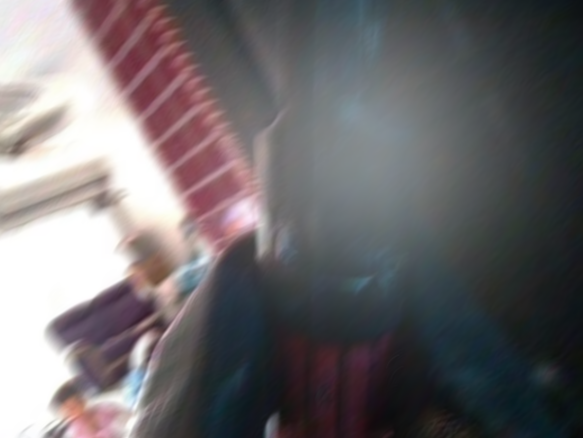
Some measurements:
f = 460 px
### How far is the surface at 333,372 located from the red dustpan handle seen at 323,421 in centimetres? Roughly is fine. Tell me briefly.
I get 1 centimeter.

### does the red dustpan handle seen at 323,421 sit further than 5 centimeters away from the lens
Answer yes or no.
yes

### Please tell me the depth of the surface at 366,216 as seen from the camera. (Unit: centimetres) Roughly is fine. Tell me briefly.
About 6 centimeters from the camera.

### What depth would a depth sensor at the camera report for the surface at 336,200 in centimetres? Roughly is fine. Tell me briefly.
Around 6 centimeters.

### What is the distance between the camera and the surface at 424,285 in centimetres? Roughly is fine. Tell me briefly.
Its depth is about 7 centimeters.

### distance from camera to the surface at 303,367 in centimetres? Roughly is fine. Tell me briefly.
7 centimeters.

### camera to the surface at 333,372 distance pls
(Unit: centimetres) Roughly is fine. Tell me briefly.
The surface at 333,372 sits about 7 centimeters away.

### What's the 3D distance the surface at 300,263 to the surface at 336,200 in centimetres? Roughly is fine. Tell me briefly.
Around 1 centimeter, point to point.

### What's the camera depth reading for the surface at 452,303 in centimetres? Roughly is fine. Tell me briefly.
About 7 centimeters from the camera.

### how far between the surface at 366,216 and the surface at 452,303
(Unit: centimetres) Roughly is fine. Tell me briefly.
That's roughly 2 centimeters.

